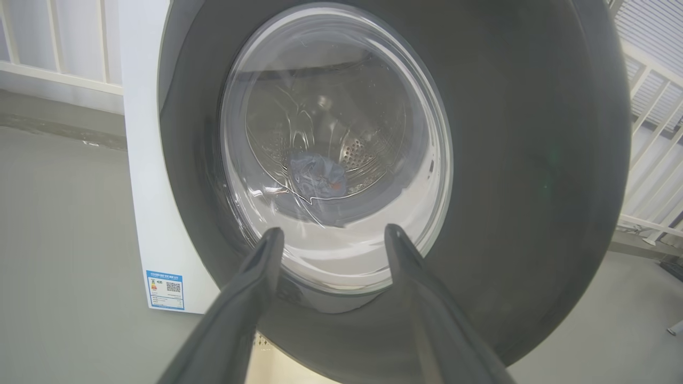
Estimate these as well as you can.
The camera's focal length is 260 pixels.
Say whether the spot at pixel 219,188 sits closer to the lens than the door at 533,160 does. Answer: no
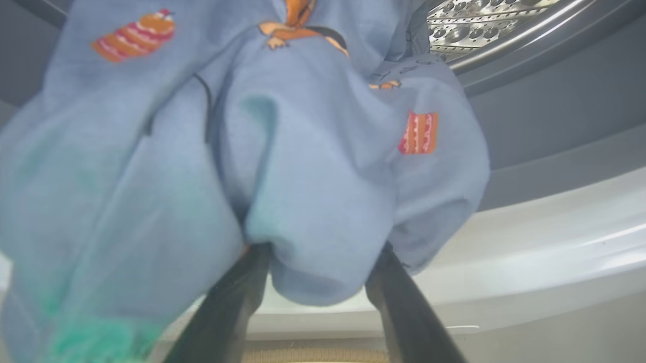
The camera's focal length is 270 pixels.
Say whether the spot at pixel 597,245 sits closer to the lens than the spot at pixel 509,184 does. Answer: no
